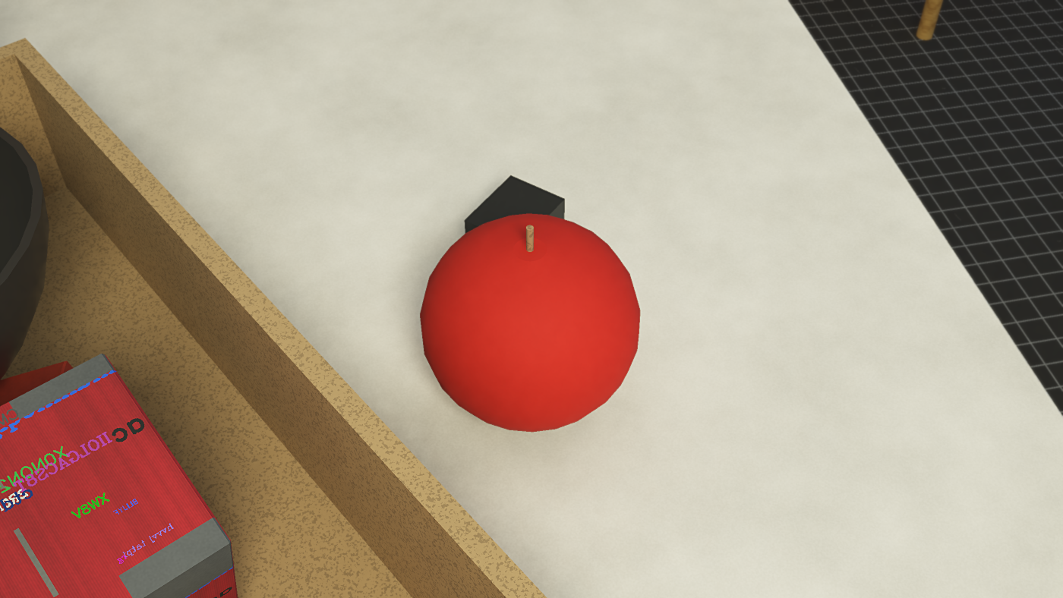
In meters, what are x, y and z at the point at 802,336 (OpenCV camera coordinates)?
(0.109, 0.015, 0.464)

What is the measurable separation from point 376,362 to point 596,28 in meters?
0.25

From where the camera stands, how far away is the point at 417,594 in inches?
14.75

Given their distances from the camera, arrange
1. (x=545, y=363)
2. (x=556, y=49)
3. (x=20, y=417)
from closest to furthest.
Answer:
(x=20, y=417) → (x=545, y=363) → (x=556, y=49)

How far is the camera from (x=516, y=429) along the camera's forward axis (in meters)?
0.41

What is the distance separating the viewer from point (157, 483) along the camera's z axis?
298mm

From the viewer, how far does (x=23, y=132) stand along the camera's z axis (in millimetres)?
494

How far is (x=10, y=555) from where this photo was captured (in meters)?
0.28

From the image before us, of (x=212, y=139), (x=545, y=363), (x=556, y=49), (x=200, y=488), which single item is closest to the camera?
(x=545, y=363)

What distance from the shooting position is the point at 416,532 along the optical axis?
0.34m

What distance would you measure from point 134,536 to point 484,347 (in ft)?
0.44

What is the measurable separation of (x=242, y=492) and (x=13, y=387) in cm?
8.7

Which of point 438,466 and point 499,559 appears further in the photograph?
point 438,466

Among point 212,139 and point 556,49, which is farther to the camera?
point 556,49

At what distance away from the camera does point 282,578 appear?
387 millimetres

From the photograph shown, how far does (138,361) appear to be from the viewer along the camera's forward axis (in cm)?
45.2

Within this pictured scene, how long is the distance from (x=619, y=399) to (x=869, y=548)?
0.346ft

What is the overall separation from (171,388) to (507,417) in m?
0.14

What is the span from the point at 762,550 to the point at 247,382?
7.61 inches

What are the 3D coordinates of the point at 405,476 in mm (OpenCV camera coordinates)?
(-36, 51, 328)

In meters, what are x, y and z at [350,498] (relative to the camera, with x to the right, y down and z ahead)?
(-0.060, 0.067, 0.384)

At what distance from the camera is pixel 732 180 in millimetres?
530
